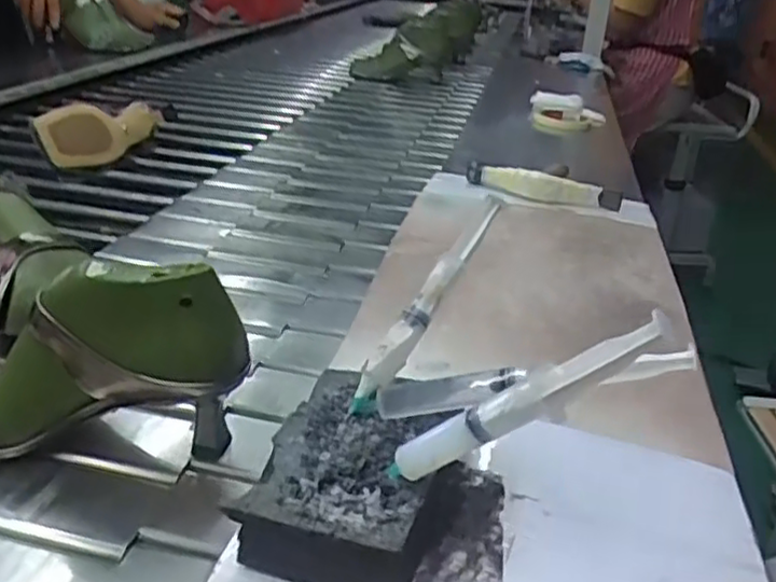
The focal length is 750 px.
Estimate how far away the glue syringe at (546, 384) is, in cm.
31.0
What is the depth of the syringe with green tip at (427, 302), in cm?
40.5
